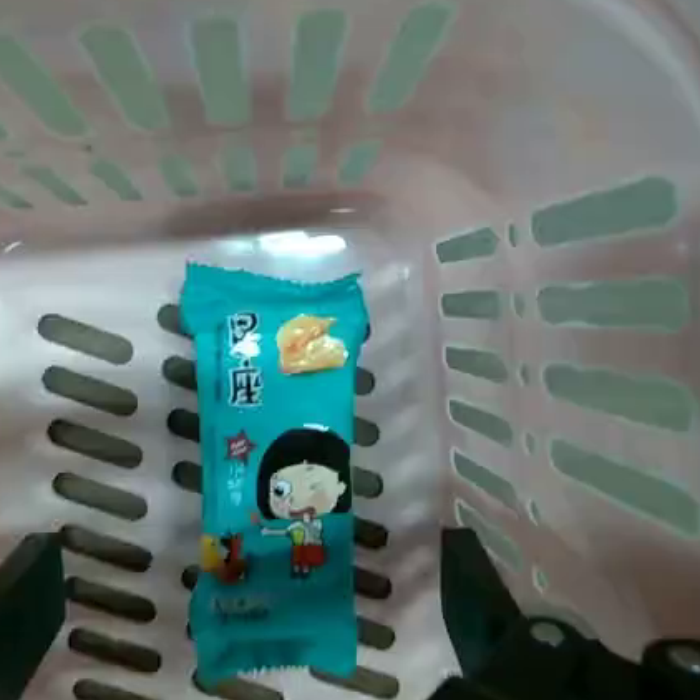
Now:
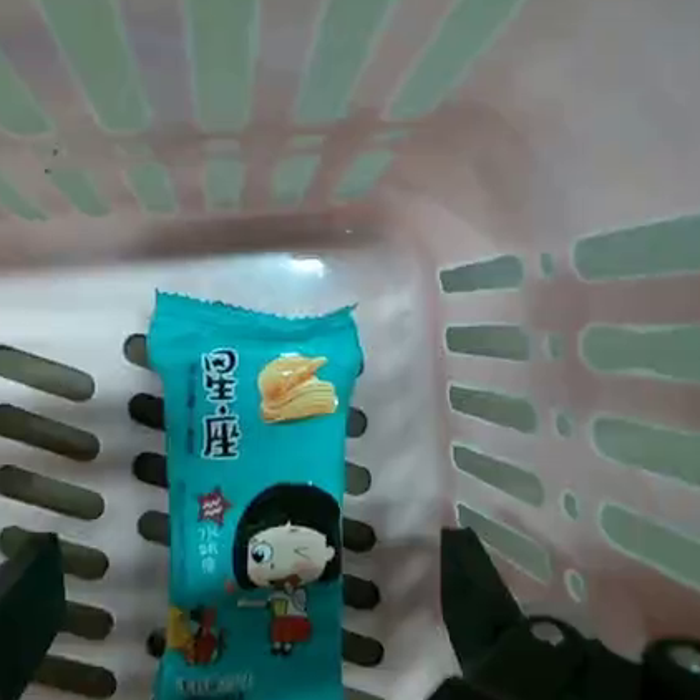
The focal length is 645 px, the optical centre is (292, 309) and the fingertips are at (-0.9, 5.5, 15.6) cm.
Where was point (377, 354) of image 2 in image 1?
[382, 318]
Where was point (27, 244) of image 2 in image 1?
[74, 226]
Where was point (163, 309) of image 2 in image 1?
[193, 278]
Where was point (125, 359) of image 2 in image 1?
[159, 326]
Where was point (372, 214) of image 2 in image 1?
[371, 194]
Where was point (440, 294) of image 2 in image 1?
[436, 264]
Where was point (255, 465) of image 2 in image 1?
[275, 412]
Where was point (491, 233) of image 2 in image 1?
[469, 207]
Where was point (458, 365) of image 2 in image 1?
[450, 328]
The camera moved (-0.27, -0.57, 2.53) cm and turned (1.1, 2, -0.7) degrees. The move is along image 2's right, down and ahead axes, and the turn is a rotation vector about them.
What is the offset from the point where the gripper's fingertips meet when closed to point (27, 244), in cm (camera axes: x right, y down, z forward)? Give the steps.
Match in image 1: (74, 226)
Lens distortion: small
Without the rotation = (74, 226) rotated by (-1.1, -2, 0.7) degrees = (50, 235)
Parallax in x = 50 − 27 = 23 px
Pixels from centre = 50 − 292 = -242 px
Depth = (focal length × move right − pixels from centre × move ahead) ÷ parallax = (645 × (-0.27) − (-242) × 2.53) ÷ 23 = (-174.15 − (-612.26)) ÷ 23 = 438.11 ÷ 23 = 19.0 cm
Right of the camera = (x − centre x) × depth ÷ focal length = (27 − 292) × 19.0 ÷ 645 = -7.8 cm
Down from the camera = (y − centre y) × depth ÷ focal length = (244 − 309) × 19.0 ÷ 645 = -1.9 cm
Offset = (right, down, depth) − fingertips = (-7.8, -1.9, 19.0) − (-0.9, 5.5, 15.6) = (-6.9, -7.4, 3.4) cm
Between the fingers? no
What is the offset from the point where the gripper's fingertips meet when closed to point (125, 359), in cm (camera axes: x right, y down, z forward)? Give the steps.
Match in image 1: (159, 326)
Lens distortion: small
Without the rotation = (159, 326) rotated by (-1.1, -2, 0.7) degrees = (135, 337)
Parallax in y = 337 − 359 = -22 px
Pixels from centre = 337 − 309 = 28 px
Depth = (focal length × move down − pixels from centre × move ahead) ÷ parallax = (645 × (-0.57) − 28 × 2.53) ÷ (-22) = (-367.65 − 70.84) ÷ (-22) = -438.49 ÷ (-22) = 19.9 cm
Right of the camera = (x − centre x) × depth ÷ focal length = (125 − 292) × 19.9 ÷ 645 = -5.2 cm
Down from the camera = (y − centre y) × depth ÷ focal length = (359 − 309) × 19.9 ÷ 645 = 1.5 cm
Offset = (right, down, depth) − fingertips = (-5.2, 1.5, 19.9) − (-0.9, 5.5, 15.6) = (-4.3, -4.0, 4.3) cm
Between the fingers? no
